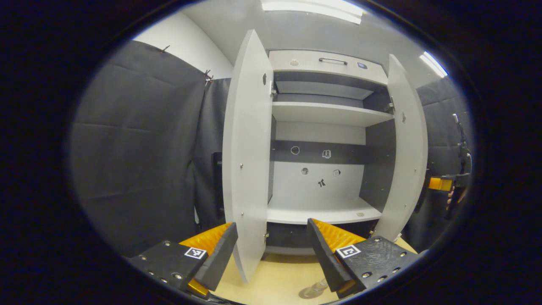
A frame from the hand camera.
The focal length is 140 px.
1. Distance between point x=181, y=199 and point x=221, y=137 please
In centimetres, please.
About 63.3 cm.
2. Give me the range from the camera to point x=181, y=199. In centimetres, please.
About 78.7 cm.
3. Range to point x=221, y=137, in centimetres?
About 98.0 cm.
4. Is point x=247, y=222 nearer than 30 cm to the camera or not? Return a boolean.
True
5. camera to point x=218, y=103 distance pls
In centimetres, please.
About 102.0 cm.
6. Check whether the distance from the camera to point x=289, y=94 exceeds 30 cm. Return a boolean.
True
